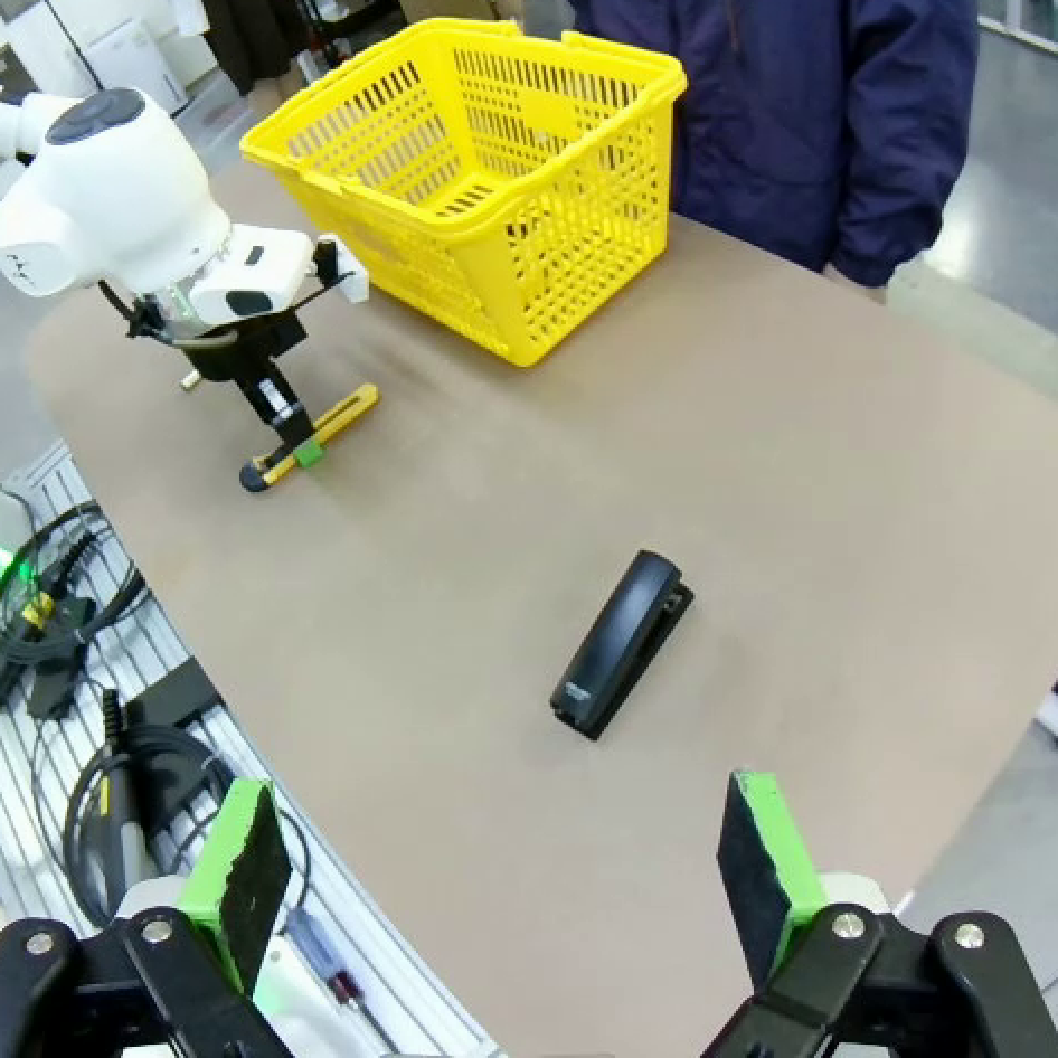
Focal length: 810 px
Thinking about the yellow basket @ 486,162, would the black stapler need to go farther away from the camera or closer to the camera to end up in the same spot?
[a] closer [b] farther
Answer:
b
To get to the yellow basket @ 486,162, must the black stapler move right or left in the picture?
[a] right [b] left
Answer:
b
